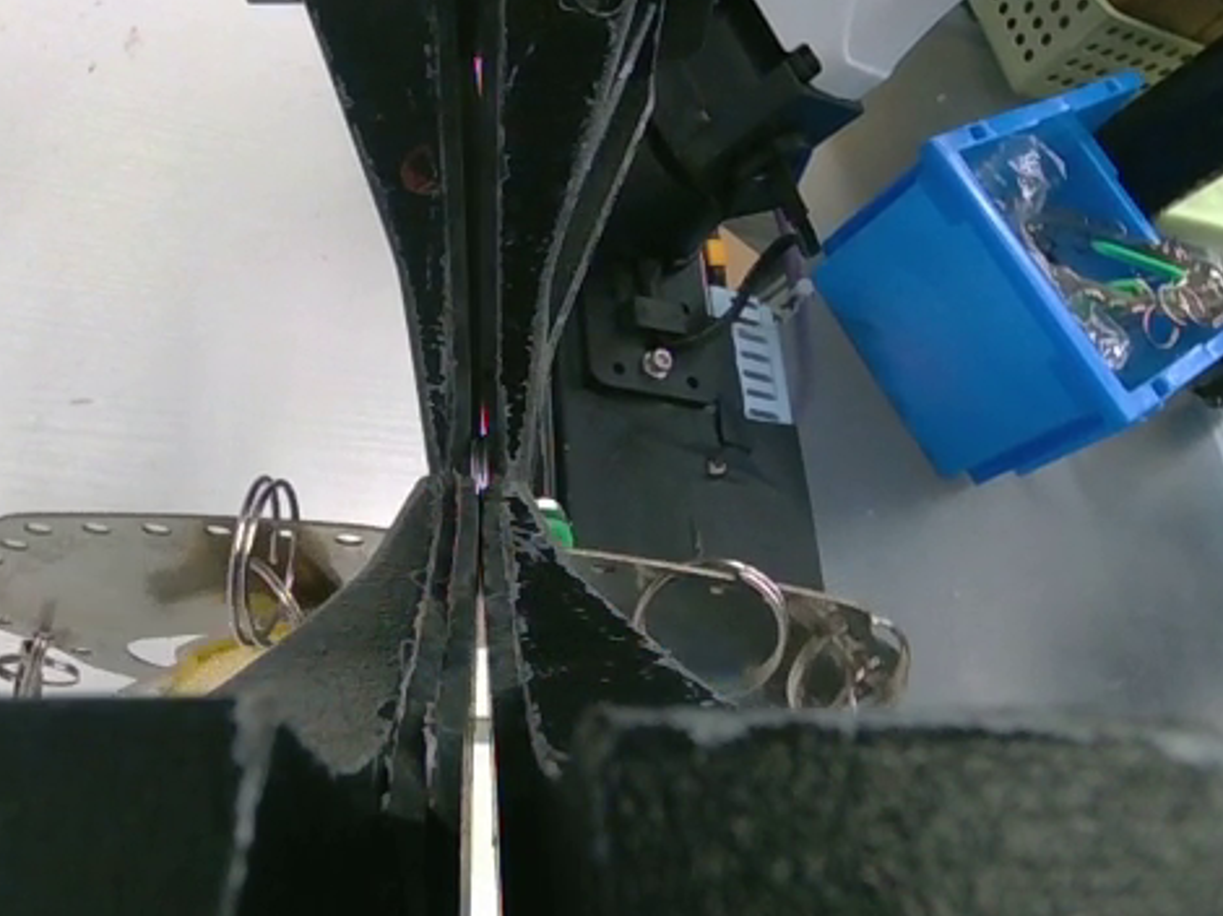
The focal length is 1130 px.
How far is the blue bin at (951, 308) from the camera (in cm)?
48.7
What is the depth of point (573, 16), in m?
0.134
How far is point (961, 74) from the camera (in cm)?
74.9
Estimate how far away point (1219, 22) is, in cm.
69.1
